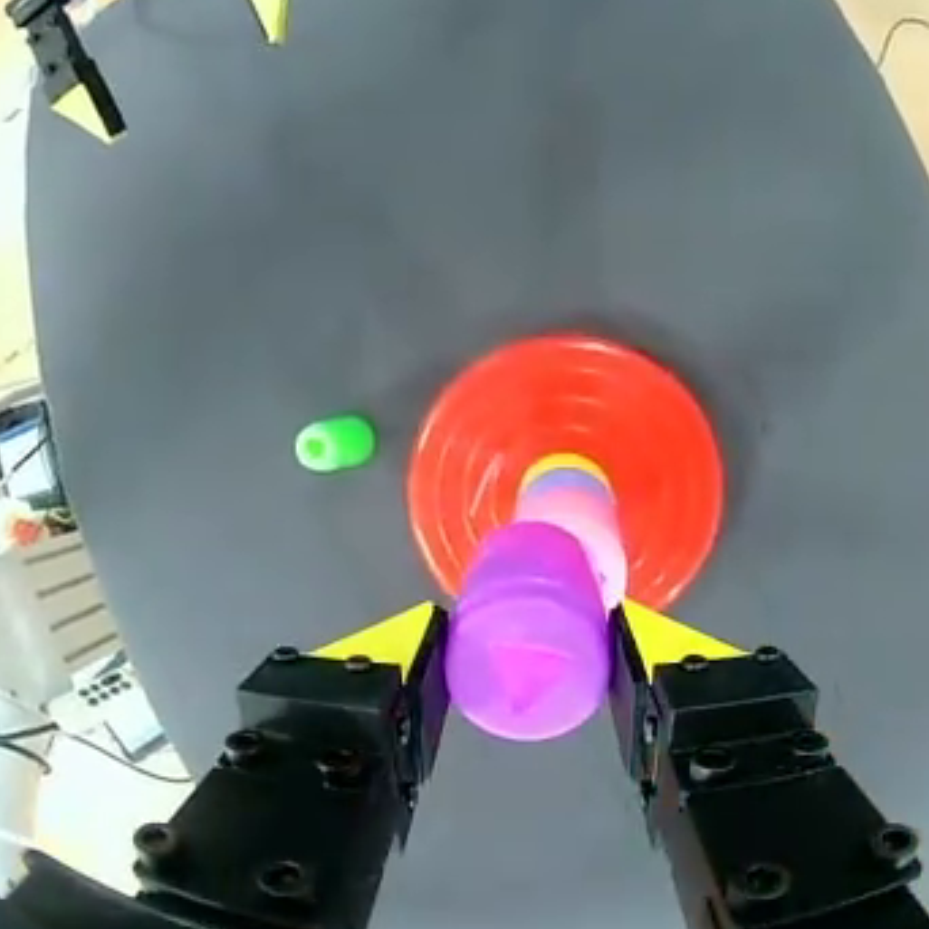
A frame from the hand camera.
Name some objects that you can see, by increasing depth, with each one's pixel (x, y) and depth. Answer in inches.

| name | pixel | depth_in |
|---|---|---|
| green plastic cup | [335, 444] | 10.7 |
| red plate | [522, 403] | 11.6 |

